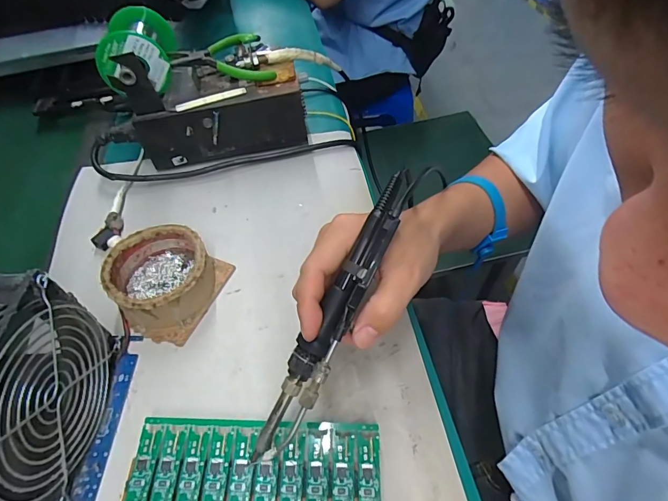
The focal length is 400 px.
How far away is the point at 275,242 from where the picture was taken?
1.293 feet

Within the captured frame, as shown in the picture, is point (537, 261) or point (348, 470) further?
point (537, 261)

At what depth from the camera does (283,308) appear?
1.167ft

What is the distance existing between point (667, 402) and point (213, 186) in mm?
411

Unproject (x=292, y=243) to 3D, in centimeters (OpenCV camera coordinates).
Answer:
(-4.1, -0.7, 39.4)

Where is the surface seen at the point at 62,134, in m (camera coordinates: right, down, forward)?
(-0.350, -0.150, 0.501)

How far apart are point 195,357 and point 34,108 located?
0.417 m

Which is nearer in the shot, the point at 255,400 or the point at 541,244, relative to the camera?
the point at 255,400

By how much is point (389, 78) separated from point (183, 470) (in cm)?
93.5

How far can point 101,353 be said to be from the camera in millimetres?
302

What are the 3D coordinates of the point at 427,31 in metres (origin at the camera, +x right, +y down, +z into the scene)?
(0.223, -0.528, 0.960)

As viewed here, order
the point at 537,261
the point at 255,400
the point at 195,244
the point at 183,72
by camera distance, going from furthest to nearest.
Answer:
the point at 183,72 > the point at 537,261 > the point at 195,244 > the point at 255,400

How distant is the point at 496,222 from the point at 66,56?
580mm

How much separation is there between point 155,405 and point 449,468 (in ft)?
0.717

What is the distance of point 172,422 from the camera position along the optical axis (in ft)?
0.949

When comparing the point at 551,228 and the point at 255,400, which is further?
the point at 551,228

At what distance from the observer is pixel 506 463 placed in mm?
382

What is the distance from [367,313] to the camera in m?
0.269

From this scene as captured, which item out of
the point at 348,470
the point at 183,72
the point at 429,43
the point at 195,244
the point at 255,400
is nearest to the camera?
the point at 348,470

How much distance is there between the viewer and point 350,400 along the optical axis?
311 millimetres

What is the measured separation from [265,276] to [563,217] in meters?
0.259

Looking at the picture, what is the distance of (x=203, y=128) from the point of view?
419mm

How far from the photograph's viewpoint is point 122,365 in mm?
325
